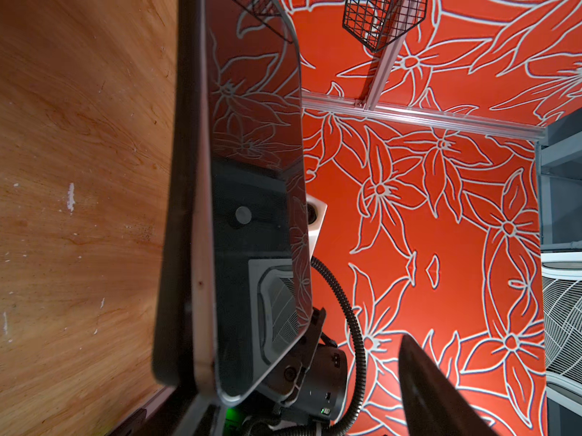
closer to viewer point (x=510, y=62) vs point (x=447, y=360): Point (x=510, y=62).
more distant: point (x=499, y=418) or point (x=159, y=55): Point (x=499, y=418).
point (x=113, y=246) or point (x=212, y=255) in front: Point (x=212, y=255).
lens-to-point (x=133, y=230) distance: 38.0 centimeters.
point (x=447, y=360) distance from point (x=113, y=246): 78.1 centimeters.
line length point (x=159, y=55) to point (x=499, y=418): 104.4 centimeters.
